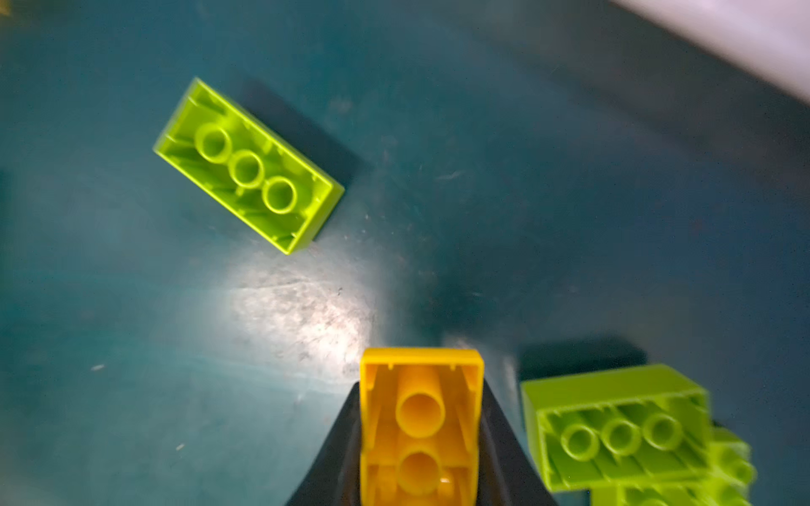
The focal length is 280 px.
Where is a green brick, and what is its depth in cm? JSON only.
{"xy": [229, 153], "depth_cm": 11.2}
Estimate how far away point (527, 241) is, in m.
0.13
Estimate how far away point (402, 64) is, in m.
0.13
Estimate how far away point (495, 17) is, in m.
0.12
